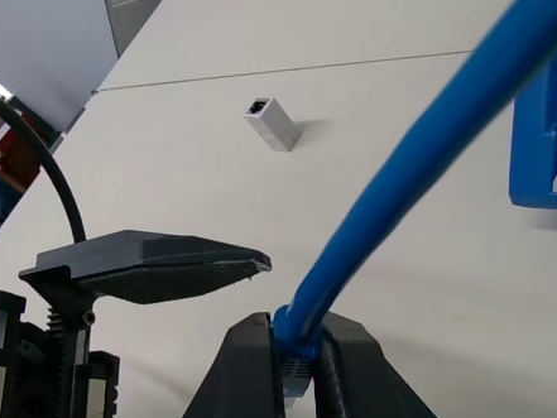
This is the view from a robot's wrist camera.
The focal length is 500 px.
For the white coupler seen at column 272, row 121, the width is 22 mm.
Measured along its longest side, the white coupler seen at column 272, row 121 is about 39 mm.
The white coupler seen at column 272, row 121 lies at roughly 314 mm from the camera.
